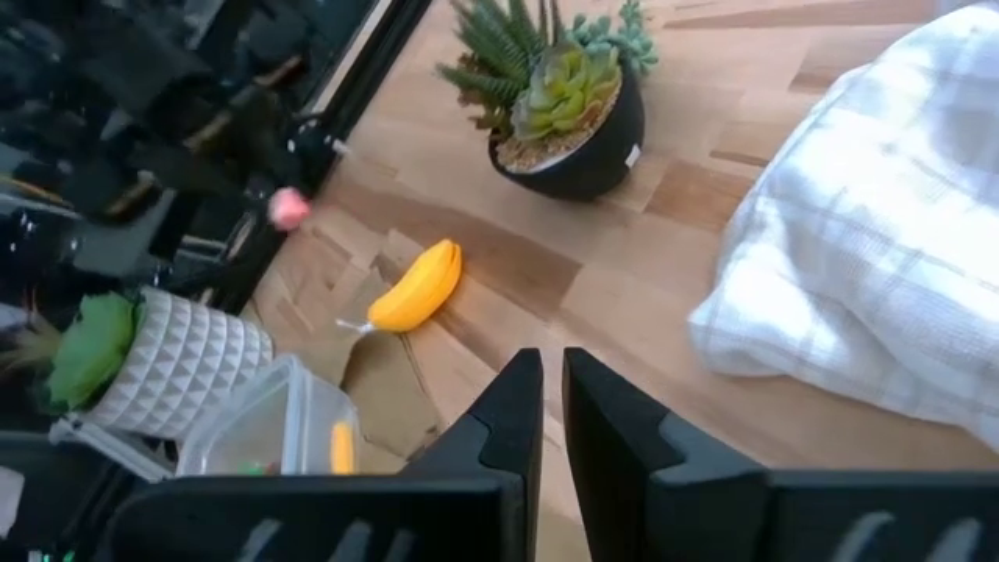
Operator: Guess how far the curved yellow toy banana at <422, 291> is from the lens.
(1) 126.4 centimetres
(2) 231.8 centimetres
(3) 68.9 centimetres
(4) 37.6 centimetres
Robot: 4
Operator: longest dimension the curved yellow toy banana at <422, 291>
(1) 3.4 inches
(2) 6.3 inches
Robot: 1
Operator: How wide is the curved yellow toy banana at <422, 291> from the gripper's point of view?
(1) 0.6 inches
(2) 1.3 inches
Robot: 2
